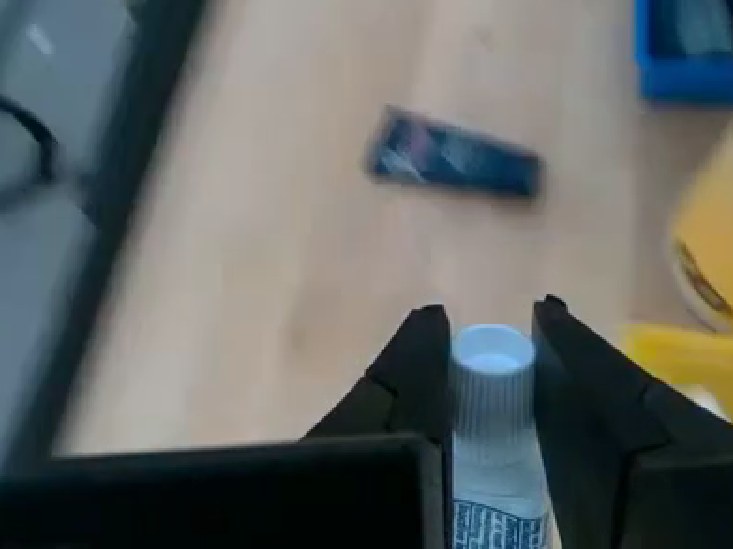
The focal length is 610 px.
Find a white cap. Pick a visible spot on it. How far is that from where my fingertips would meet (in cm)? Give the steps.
Where the fingertips would meet: pixel (492, 324), depth: about 11.0 cm
White cap: pixel (492, 345), depth: about 9.2 cm
Ahead = object depth - fingertip depth = 9.2 - 11.0 = -1.8 cm
Right of the fingertips: about -0.2 cm
Down from the fingertips: about 0.0 cm
Distance = sqrt(ahead^2 + right^2 + down^2) = sqrt((-1.8)^2 + (-0.2)^2 + 0.0^2) = 1.8 cm
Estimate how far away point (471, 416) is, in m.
0.09
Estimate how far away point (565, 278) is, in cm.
33.9
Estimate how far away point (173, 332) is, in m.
0.35
